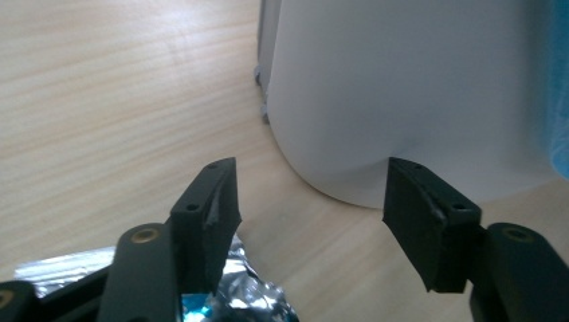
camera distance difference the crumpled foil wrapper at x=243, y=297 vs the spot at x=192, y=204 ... 3.8 cm.
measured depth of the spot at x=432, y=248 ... 7.4 cm.
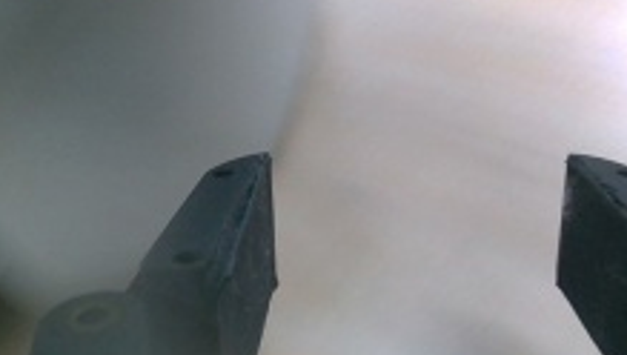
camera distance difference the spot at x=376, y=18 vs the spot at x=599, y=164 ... 10.0 cm.
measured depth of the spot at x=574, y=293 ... 9.5 cm.
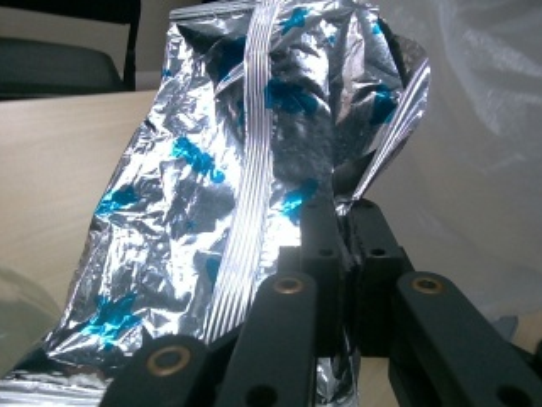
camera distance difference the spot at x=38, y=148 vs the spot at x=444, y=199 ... 21.7 cm.
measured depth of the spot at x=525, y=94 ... 13.7 cm.
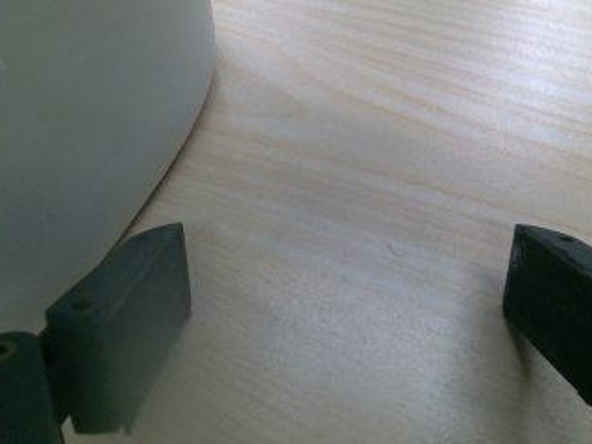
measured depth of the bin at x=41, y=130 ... 8.4 cm.
